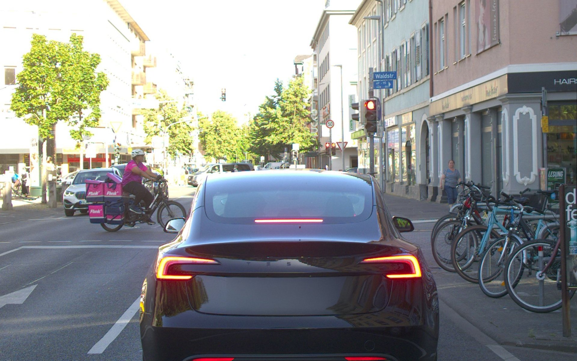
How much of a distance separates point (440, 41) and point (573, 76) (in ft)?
42.8

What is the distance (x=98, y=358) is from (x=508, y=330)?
3.67 m

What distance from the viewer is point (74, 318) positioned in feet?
33.3

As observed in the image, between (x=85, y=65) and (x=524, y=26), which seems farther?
(x=85, y=65)

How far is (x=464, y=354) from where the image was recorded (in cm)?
815

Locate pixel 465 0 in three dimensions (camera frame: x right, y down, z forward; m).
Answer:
(6.00, -5.86, 34.48)

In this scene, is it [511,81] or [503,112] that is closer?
[511,81]

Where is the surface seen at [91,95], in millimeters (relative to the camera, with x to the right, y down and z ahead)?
(-10089, -4165, 53223)

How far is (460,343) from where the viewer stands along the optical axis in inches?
341

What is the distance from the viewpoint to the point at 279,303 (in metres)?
5.72

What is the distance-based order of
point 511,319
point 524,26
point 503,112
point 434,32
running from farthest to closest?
point 434,32
point 503,112
point 524,26
point 511,319

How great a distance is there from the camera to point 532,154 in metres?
27.0

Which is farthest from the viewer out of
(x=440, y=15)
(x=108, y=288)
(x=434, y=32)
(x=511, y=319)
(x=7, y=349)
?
(x=434, y=32)

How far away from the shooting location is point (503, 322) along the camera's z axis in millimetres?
9683

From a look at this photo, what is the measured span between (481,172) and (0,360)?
25769 mm

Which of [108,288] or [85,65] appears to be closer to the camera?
[108,288]

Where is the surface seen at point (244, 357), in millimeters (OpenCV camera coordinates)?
(-233, 986, 5676)

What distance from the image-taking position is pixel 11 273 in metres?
14.9

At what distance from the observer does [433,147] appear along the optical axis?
43.0 meters

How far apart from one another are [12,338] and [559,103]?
20.7 m

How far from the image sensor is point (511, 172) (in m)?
30.0

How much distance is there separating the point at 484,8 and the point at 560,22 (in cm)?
485

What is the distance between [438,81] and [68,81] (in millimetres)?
15753
